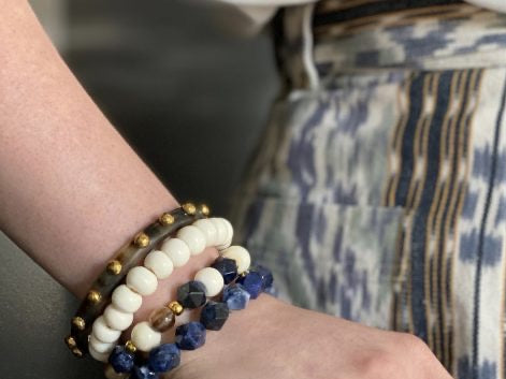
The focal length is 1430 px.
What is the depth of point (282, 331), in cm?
51.6
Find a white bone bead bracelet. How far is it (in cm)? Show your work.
Pixel: (162, 271)
Edge pixels: (101, 339), (223, 219)
Span in the image = √((223 - 101)² + (339 - 219)²) = 171 px
Real span ≈ 6.0 cm
Distance = focal length · real span / span in the image = 1430 · 6.0 / 171 = 50.2 cm
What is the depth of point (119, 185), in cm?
50.7
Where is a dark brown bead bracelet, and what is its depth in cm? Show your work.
Pixel: (123, 270)
Edge pixels: (64, 341), (187, 203)
Span in the image = √((187 - 64)² + (341 - 203)²) = 185 px
Real span ≈ 6.5 cm
Distance = focal length · real span / span in the image = 1430 · 6.5 / 185 = 50.2 cm
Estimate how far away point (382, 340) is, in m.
0.518
